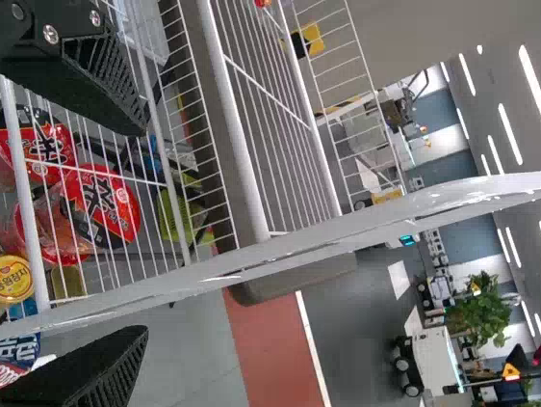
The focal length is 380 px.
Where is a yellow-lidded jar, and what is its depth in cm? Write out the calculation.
Pixel: (9, 284)
Edges: (9, 256), (9, 305)
Size in pixels = 305 − 256 = 49 px
Real size ≈ 7.6 cm
Distance from the camera = focal length × real size ÷ size in pixels = 380 × 7.6 ÷ 49 = 58.9 cm
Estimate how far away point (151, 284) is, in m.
0.338
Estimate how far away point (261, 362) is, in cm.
205.3
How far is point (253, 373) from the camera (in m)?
1.953
